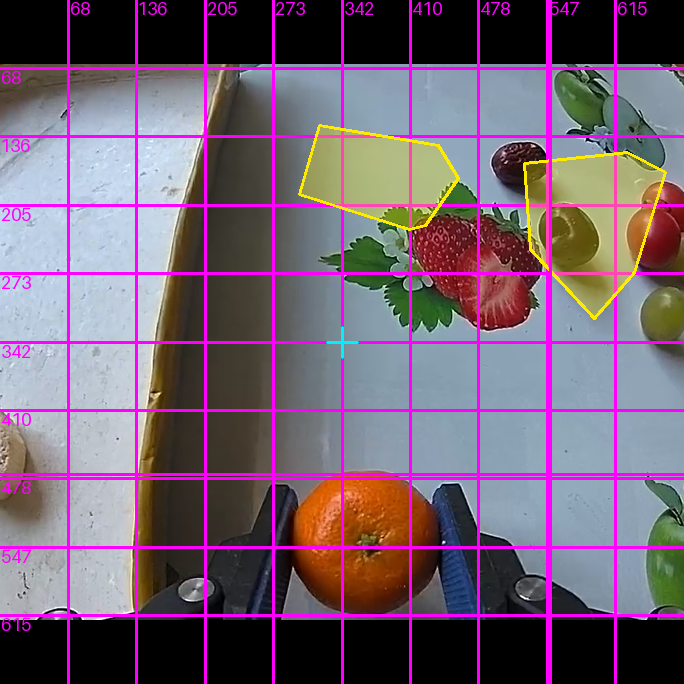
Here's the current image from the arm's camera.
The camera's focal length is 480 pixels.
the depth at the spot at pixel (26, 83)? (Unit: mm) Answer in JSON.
{"answer_mm": 196}

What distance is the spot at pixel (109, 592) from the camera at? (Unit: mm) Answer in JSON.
{"answer_mm": 120}

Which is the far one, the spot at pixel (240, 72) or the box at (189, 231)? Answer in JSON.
{"answer": "spot at pixel (240, 72)"}

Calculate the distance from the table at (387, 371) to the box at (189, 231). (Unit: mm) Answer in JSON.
{"answer_mm": 81}

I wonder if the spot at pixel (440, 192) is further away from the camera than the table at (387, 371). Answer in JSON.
{"answer": true}

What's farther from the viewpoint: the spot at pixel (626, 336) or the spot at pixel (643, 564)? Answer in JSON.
{"answer": "spot at pixel (626, 336)"}

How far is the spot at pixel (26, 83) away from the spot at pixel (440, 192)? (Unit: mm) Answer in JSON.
{"answer_mm": 234}

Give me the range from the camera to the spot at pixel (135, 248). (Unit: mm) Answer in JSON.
{"answer_mm": 170}

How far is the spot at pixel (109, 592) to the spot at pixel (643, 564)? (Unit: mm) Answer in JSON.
{"answer_mm": 188}

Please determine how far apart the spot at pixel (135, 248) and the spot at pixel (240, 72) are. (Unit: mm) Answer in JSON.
{"answer_mm": 114}

